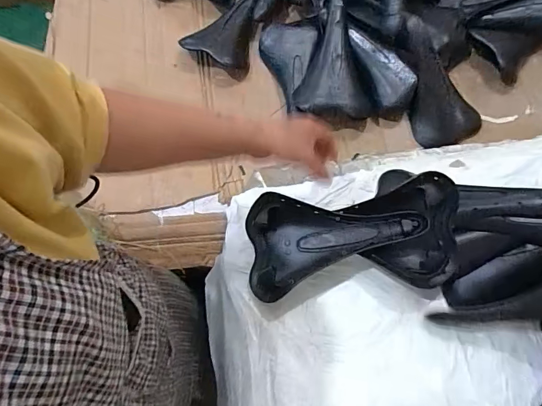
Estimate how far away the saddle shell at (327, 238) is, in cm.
56.0
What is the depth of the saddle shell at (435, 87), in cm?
75.6
